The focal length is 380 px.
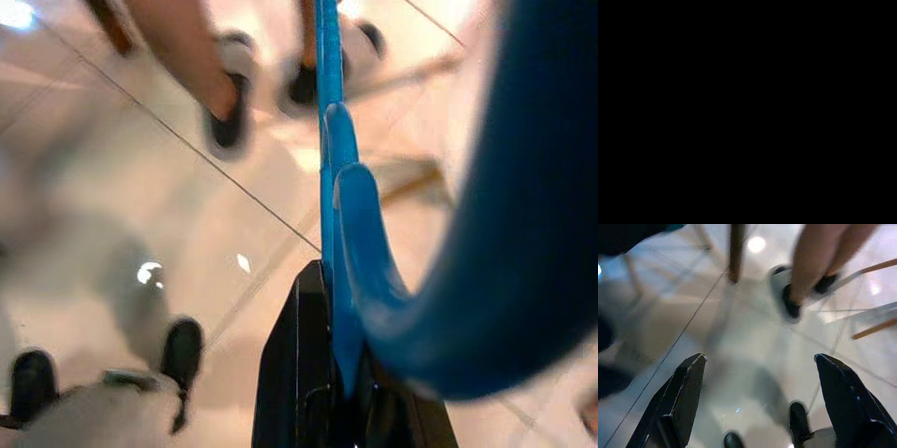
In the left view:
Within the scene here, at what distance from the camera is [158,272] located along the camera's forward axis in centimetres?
70.7

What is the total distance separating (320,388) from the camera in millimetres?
64

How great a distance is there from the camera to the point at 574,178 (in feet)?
0.140

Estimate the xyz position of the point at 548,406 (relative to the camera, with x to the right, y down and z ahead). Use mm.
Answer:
(496, 378, 754)

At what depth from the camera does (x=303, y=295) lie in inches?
3.17

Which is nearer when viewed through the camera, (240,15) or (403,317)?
(403,317)

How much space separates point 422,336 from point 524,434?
0.899m

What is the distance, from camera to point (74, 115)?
0.781 metres

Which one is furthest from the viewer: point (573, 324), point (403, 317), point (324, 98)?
point (324, 98)

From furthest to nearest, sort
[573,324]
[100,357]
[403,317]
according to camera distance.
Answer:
[100,357], [403,317], [573,324]

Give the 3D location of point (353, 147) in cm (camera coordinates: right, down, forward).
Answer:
(1.4, -1.8, 9.8)

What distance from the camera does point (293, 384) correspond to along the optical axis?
64mm

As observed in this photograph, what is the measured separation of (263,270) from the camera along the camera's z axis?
72.5 cm

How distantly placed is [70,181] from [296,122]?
0.482m

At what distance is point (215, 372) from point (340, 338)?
685 millimetres

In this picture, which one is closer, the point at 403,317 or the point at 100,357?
the point at 403,317

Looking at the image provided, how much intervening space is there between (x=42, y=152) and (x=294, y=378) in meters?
0.913

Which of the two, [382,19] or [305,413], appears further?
[382,19]

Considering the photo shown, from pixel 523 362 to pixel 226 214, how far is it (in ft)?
2.324

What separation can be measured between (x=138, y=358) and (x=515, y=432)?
73.4 centimetres

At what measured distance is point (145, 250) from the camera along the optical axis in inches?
28.26

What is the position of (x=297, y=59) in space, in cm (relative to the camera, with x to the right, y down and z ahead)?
(-0.4, -33.6, 80.3)

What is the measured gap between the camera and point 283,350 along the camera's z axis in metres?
0.070
